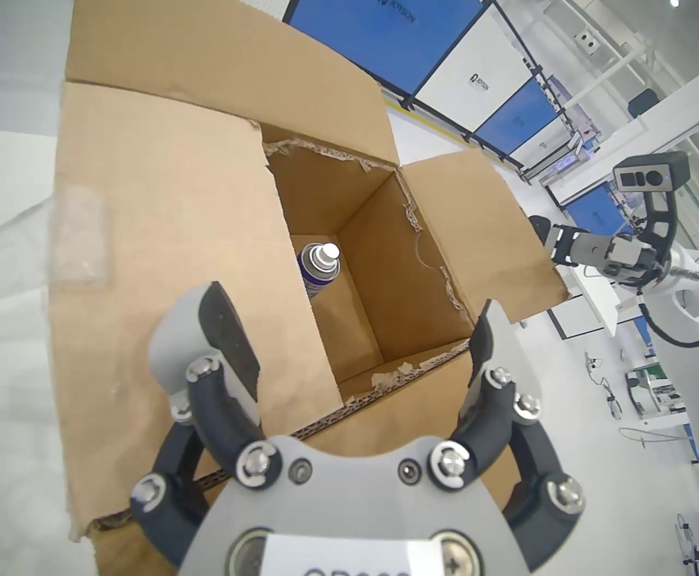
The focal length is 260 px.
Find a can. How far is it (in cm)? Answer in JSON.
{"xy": [317, 269], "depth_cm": 26.3}
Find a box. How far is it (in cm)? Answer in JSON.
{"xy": [163, 217], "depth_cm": 13.7}
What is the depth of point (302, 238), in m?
0.386
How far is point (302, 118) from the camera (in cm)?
23.8
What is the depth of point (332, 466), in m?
0.062
